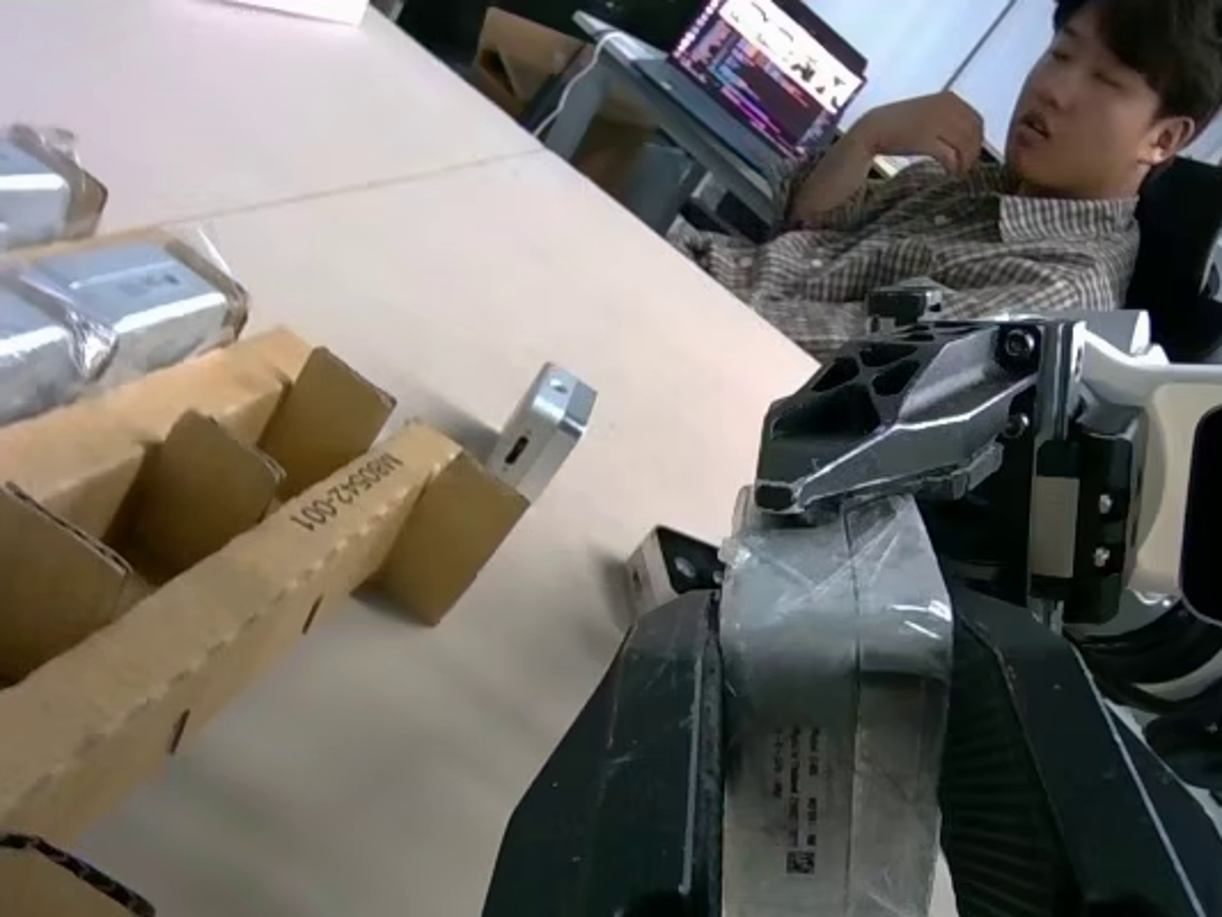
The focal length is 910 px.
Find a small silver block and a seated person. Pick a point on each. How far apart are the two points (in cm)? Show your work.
Small silver block: at (544, 422), depth ≈ 30.8 cm
Seated person: at (1009, 184), depth ≈ 95.6 cm
Offset across the image ≈ 49.8 cm
Depth offset = 95.6 − 30.8 = 64.8 cm
Distance = √(offset across the image² + depth offset²) = √(49.8² + 64.8²) = 81.7 cm
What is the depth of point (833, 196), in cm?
106.2
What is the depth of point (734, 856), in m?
0.09
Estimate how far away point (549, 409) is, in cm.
30.8
